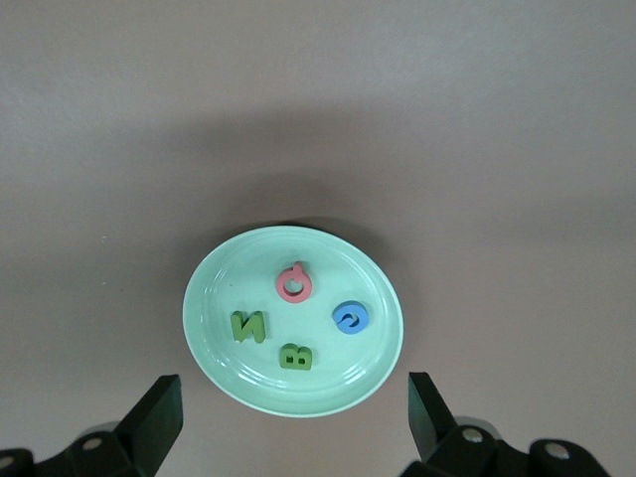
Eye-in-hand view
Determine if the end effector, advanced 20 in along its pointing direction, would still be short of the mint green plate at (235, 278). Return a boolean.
false

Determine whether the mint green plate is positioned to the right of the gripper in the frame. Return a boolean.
false

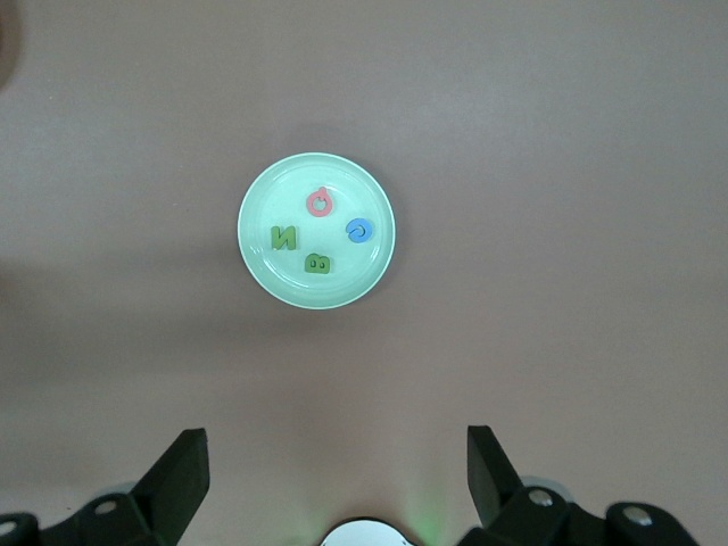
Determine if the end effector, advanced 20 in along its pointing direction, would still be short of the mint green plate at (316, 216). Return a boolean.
false

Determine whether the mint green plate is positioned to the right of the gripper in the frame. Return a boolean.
false

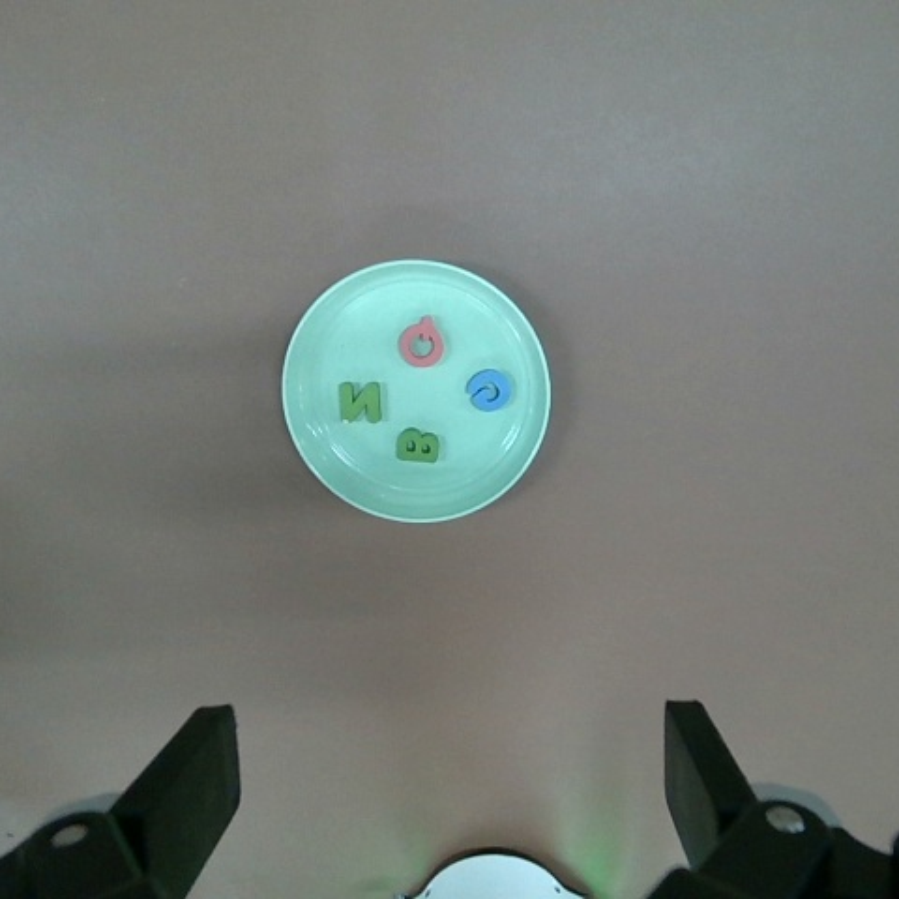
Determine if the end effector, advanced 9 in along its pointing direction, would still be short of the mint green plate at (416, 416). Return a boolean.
true

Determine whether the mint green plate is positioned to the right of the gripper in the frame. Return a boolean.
false

